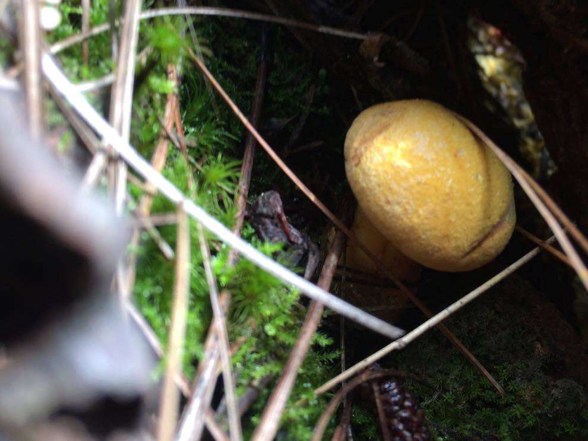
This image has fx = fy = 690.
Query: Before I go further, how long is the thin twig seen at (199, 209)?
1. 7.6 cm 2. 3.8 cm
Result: 1
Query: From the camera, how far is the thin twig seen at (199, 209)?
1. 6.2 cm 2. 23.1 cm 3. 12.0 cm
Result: 3
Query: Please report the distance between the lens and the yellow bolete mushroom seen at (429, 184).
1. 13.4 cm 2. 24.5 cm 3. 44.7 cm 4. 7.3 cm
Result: 1
